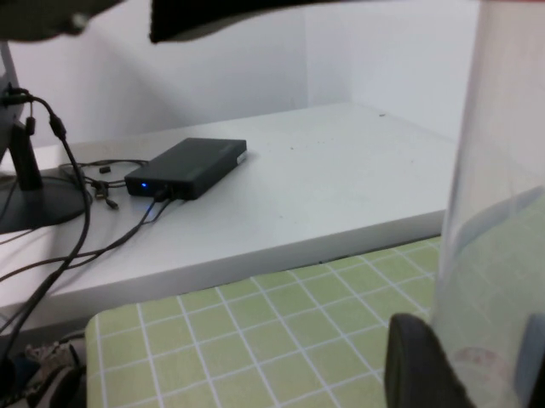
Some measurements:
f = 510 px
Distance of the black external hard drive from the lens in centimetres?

70.3 cm

